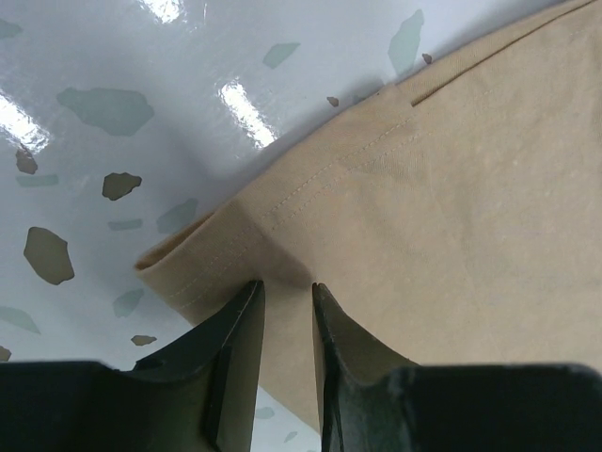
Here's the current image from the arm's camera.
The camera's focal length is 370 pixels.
Prompt: Find the distance between the spot at column 146, row 66 and the camera. (Unit: cm)
Response: approximately 10.9 cm

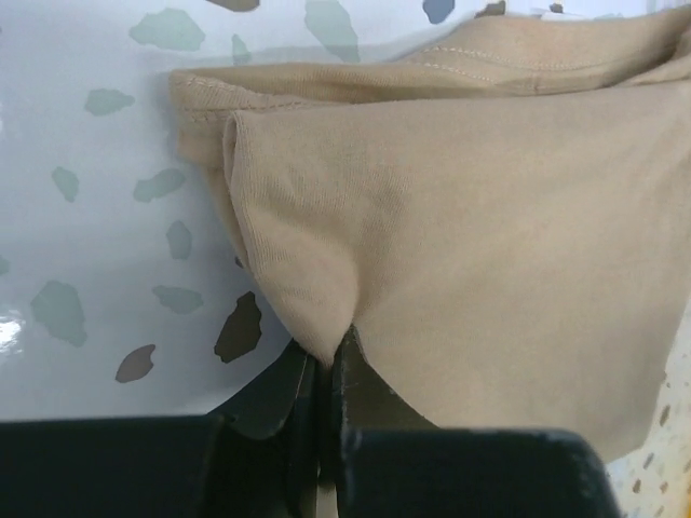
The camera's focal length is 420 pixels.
Prompt: Find the distance between the spot at column 528, row 394 and the camera. (Unit: cm)
Response: approximately 20.8 cm

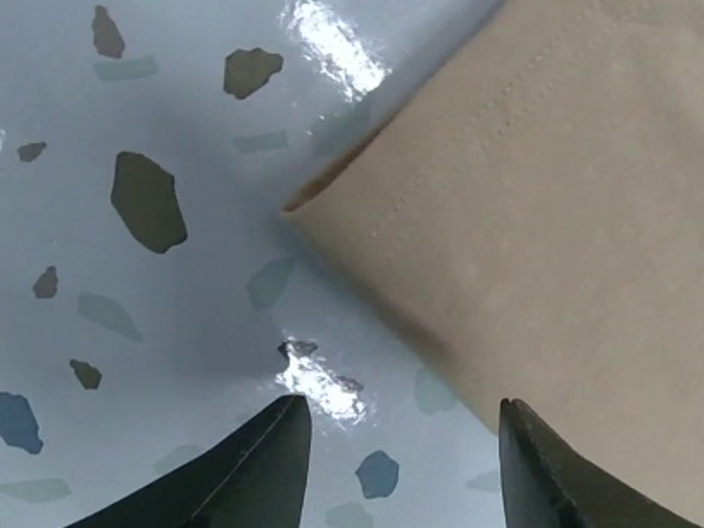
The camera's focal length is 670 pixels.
Prompt: Find the distance between the spot at column 575, row 6 and the camera. (Unit: cm)
Response: approximately 14.9 cm

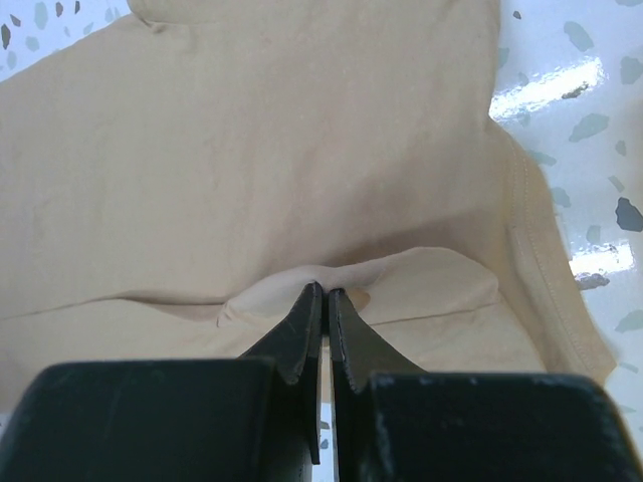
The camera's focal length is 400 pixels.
Prompt: Find the distance between the spot at column 18, row 66 and the camera. (Unit: cm)
Response: approximately 35.4 cm

